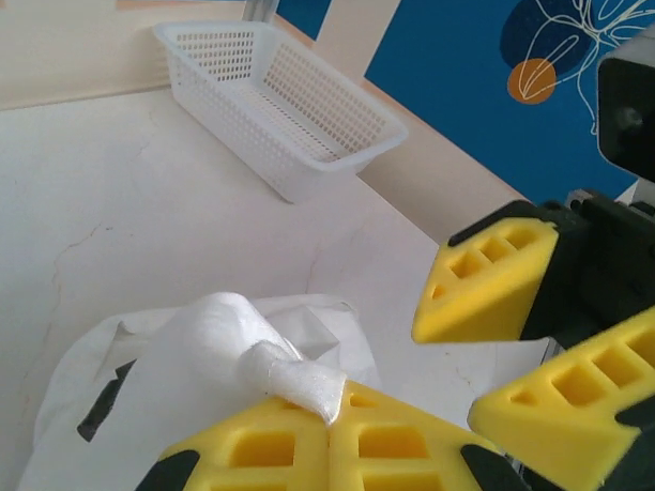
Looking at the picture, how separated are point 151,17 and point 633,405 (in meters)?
0.71

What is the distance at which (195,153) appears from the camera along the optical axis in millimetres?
599

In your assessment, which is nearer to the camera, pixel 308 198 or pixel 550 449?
pixel 550 449

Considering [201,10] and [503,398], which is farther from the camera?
[201,10]

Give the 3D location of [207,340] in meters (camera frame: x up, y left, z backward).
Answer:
(-0.025, 0.032, -0.112)

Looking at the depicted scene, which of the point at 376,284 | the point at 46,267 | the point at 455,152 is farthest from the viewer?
the point at 455,152

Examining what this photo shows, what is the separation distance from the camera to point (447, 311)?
5.98 inches

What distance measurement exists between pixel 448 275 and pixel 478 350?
44.8cm

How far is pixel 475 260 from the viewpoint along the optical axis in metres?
0.16

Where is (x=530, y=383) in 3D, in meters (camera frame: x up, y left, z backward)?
(-0.039, -0.057, -0.118)

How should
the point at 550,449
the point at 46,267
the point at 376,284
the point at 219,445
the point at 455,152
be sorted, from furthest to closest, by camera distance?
the point at 455,152, the point at 376,284, the point at 46,267, the point at 550,449, the point at 219,445

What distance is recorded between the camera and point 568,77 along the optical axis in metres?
0.55

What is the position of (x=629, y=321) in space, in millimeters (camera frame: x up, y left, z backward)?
(-22, -87, -120)

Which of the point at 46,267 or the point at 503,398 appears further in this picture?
the point at 46,267

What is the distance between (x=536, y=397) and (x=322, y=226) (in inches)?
19.61

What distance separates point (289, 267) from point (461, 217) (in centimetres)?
33.7

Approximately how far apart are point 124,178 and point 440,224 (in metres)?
0.50

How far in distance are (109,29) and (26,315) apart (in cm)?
41.7

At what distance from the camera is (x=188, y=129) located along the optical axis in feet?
2.07

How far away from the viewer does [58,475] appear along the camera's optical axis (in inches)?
11.44

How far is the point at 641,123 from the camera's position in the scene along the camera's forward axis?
5.59 inches

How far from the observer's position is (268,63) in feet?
2.55

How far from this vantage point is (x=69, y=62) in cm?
55.6
